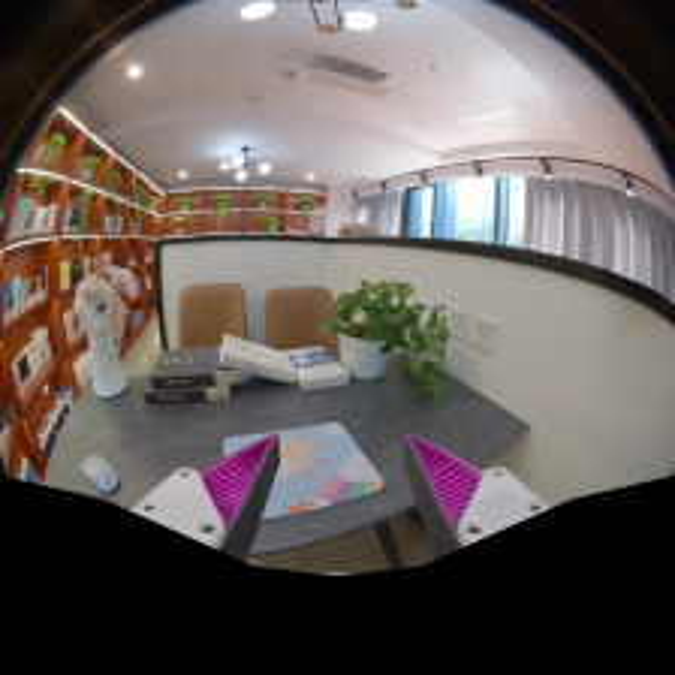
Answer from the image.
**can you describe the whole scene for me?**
it's a bright room with a dark grey desk in front of a low pale partition, and two brown chairs behind the desk. on the desk there are some books, a leafy plant in a white pot, a white vase with pink flowers, a mouse and a colourful mat. wooden shelves with books and plants line the left and back, and there's a curtained window on the right.

**Which has the larger depth value, the grey desk seen at (182, 438) or the spot at pixel (272, 197)? Tell me briefly.**
The more distant is the spot at pixel (272, 197).

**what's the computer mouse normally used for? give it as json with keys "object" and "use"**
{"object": "computer mouse", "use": "moving the pointer and clicking on a computer"}

**How much distance separates the camera from the book seen at (323, 462)? Tell me briefly.**
Depth: 443 mm.

**Estimate, in the real 3D scene, the distance from the book seen at (323, 462) to the grey desk seen at (182, 438). Tell me briefly.**
They're about 294 mm apart.

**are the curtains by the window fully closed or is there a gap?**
there's a gap, with the curtains pulled apart so part of the window shows.

